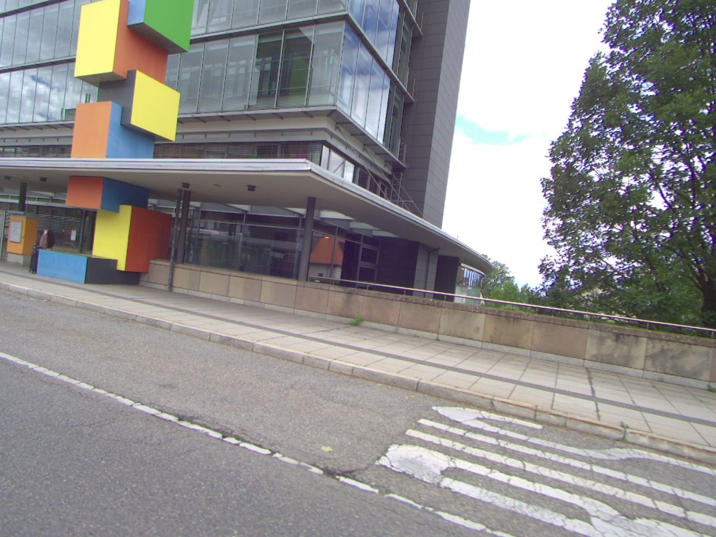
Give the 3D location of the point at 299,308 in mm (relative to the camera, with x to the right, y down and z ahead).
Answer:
(-1617, 1044, 11976)

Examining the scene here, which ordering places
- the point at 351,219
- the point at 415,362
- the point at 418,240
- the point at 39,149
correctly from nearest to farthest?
the point at 415,362 < the point at 351,219 < the point at 418,240 < the point at 39,149

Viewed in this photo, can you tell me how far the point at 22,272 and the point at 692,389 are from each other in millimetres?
17962

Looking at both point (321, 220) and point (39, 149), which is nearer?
point (321, 220)

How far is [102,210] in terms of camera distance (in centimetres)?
1413

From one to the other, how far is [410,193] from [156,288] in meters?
13.1

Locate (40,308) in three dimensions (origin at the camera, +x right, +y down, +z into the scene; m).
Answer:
(-6.63, 0.79, 8.87)

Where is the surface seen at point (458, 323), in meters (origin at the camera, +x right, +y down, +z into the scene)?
(2.31, 1.22, 10.24)

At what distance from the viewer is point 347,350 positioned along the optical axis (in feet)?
25.2

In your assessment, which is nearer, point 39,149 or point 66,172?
point 66,172

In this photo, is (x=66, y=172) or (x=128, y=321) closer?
(x=128, y=321)

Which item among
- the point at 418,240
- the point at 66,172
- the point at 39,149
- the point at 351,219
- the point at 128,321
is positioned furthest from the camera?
the point at 39,149

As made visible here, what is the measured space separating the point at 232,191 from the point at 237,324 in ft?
17.4

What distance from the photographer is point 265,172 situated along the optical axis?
32.5 feet

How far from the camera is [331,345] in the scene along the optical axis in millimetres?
7989

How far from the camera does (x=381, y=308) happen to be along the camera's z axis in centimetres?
1101

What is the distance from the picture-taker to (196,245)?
19.0m

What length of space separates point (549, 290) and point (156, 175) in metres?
13.5

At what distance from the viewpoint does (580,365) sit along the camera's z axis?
9.19 m

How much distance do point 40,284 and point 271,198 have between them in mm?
6647

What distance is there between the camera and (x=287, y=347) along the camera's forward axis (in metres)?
7.28

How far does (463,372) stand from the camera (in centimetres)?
706

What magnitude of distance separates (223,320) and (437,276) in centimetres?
2331
